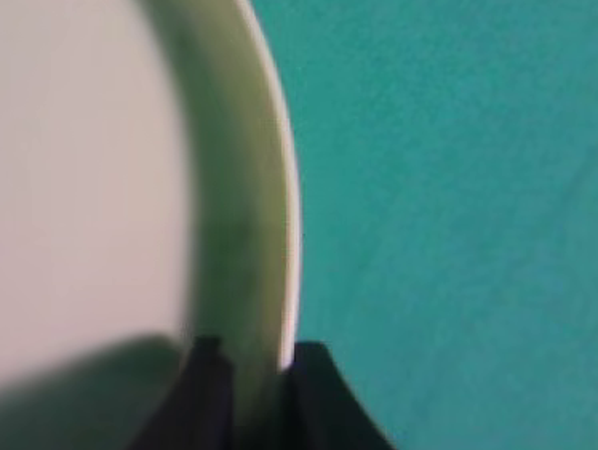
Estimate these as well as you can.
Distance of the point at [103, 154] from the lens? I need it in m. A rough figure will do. 0.14 m.
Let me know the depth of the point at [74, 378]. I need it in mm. 137 mm.
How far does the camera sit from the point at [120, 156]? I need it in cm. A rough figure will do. 14 cm.
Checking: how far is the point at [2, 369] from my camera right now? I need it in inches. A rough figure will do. 5 in.
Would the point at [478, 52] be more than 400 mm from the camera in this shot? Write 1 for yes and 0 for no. 0
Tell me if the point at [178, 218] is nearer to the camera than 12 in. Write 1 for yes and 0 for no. 1
